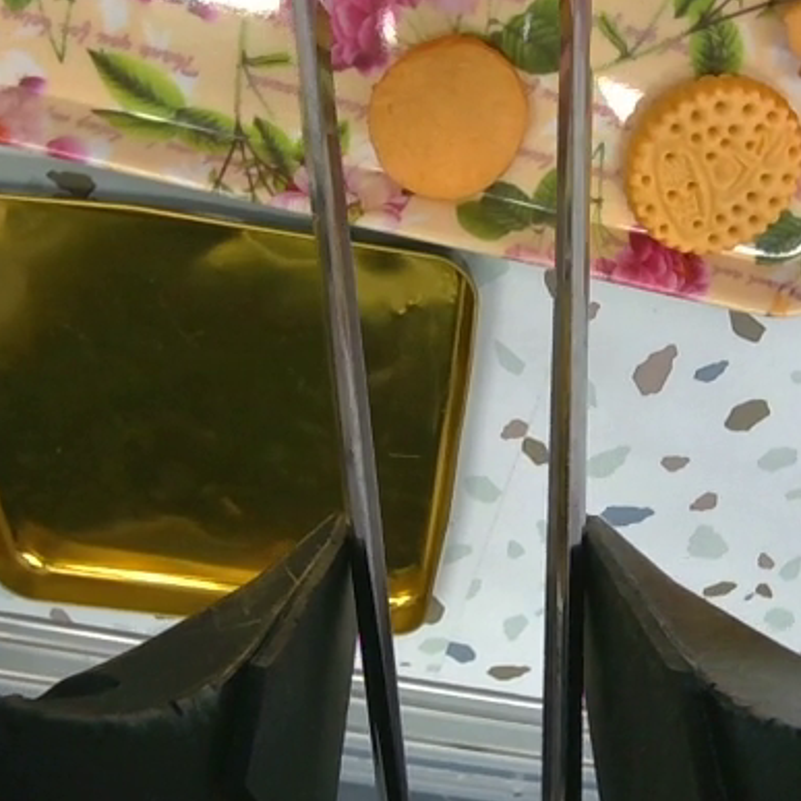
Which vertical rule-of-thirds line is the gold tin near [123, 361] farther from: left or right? Right
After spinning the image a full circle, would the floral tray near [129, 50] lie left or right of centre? Left
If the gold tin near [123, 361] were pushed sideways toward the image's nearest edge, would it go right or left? Left
